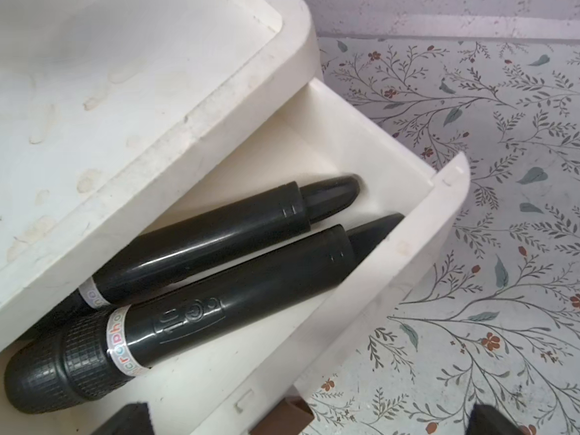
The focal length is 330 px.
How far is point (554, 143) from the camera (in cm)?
38.3
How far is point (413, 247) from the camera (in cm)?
14.1
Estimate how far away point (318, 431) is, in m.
0.320
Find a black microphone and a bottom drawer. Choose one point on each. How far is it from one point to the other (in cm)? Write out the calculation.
Black microphone: at (107, 346), depth ≈ 17.6 cm
Bottom drawer: at (212, 389), depth ≈ 19.6 cm
Offset in the image plane ≈ 5.9 cm
Depth offset = 19.6 - 17.6 = 2.0 cm
Distance = √(offset in the image plane² + depth offset²) = √(5.9² + 2.0²) = 6.2 cm
